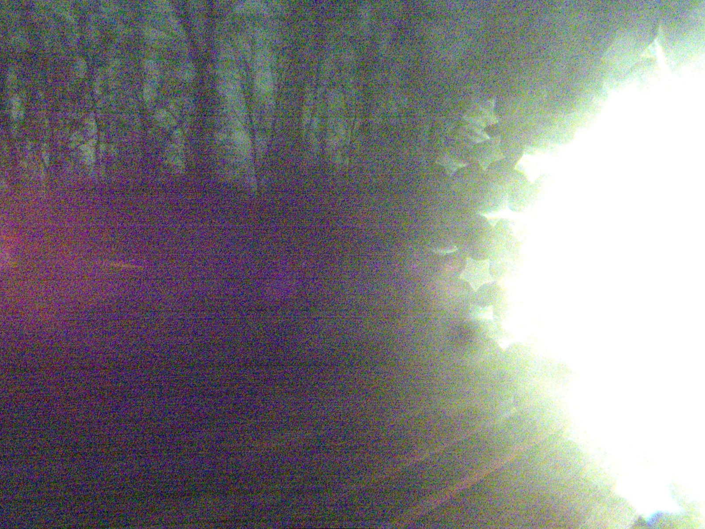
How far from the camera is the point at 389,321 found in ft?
29.0

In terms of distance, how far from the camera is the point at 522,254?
13649mm

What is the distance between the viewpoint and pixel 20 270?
7663 mm

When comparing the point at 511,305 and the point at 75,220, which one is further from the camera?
the point at 511,305

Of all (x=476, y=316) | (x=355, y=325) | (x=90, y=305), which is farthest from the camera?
(x=476, y=316)

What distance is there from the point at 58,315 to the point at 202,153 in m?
3.32

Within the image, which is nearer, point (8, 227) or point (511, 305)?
point (8, 227)

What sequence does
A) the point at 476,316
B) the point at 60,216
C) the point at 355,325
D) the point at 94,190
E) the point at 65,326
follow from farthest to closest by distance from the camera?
1. the point at 476,316
2. the point at 355,325
3. the point at 94,190
4. the point at 60,216
5. the point at 65,326

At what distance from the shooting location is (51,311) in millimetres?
5365

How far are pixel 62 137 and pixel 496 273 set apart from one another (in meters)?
11.7

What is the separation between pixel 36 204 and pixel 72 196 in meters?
0.70

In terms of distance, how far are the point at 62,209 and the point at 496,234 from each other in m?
10.3

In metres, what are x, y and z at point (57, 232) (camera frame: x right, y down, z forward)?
(-3.97, -0.41, 5.73)

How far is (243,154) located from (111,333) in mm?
3030

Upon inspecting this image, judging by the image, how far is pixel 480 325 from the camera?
1048 centimetres

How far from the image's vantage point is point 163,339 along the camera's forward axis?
9657 mm

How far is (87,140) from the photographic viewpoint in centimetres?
592

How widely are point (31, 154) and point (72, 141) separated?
21132 millimetres

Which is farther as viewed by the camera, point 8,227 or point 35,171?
point 35,171

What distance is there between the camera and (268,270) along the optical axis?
653cm

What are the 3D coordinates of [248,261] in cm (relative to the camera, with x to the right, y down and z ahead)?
(-175, -4, 734)

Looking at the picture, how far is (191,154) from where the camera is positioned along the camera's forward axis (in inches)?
282

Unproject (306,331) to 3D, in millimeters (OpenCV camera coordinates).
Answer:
(-1096, 1565, 10537)
